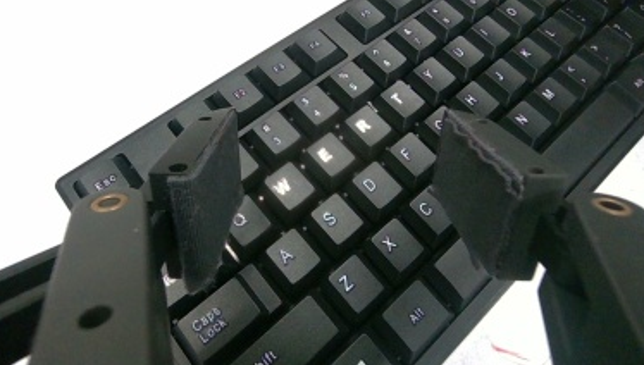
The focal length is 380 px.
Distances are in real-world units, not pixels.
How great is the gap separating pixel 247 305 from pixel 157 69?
11.6 centimetres

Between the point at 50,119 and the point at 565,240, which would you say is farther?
the point at 50,119

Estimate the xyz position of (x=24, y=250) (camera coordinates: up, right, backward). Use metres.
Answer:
(-0.025, -0.107, -0.132)

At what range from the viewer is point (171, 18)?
0.179 meters

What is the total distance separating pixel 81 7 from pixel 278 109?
123mm

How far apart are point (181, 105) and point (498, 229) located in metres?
0.117

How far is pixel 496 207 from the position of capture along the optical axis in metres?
0.069

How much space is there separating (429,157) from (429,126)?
13mm

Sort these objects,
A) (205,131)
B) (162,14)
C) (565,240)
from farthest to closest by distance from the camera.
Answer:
(162,14) > (205,131) > (565,240)

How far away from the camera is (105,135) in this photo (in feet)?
0.498

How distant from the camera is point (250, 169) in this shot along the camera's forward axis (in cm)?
12.9

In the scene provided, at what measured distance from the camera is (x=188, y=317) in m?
0.110

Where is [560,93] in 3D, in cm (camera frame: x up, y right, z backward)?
(3.6, 9.7, -15.2)

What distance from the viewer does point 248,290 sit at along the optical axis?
0.115m

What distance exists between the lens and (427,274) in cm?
12.4

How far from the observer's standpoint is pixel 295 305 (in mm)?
119

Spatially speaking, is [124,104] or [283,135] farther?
[124,104]

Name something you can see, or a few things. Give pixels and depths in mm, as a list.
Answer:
- letter keys [328,150]: 134 mm
